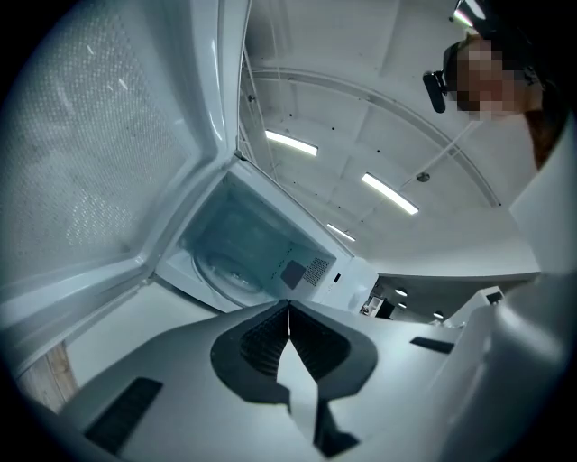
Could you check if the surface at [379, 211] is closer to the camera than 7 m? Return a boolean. True
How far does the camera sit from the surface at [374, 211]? About 3.37 m.
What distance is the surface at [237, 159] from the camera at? About 0.19 m.
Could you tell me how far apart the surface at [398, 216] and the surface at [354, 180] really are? About 1.47 m.
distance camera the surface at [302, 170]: About 3.78 m.
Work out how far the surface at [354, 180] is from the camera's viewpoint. About 3.07 m.
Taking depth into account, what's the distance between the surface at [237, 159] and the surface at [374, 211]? About 4.02 m.
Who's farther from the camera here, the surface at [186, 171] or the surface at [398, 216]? The surface at [398, 216].
